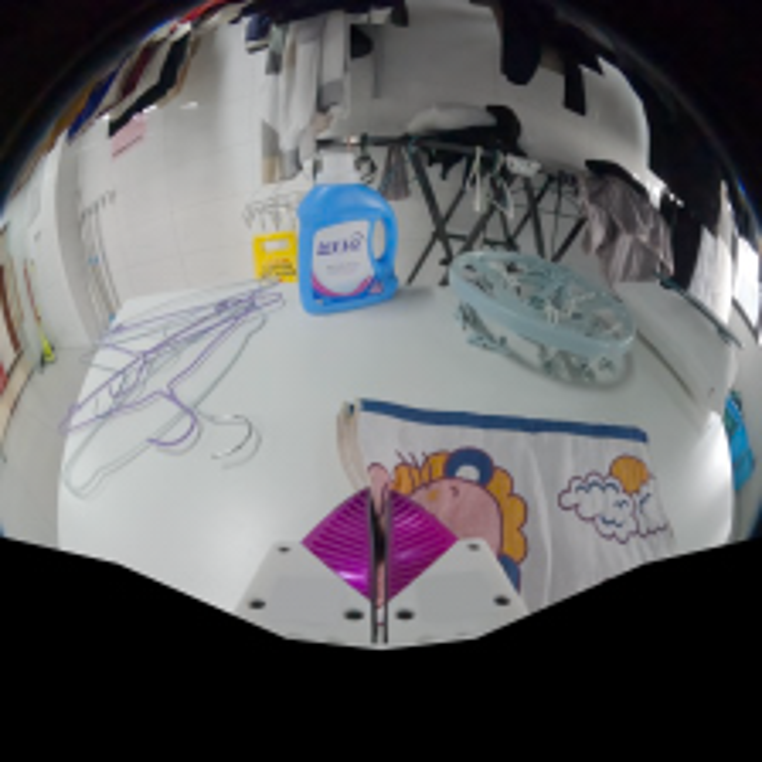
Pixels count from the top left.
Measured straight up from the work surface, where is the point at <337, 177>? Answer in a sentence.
Its height is 197 millimetres.
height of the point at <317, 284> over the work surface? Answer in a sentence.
It's 47 millimetres up.
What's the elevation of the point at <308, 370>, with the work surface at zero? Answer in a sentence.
It's 0 millimetres up.
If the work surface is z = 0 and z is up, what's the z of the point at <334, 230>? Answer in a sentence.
Its height is 123 millimetres.
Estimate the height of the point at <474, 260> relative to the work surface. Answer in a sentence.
It's 62 millimetres up.
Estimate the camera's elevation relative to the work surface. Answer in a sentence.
The camera is at 217 millimetres.
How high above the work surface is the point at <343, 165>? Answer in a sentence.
Its height is 214 millimetres.
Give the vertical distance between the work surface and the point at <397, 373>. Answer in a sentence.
It's 0 millimetres up.
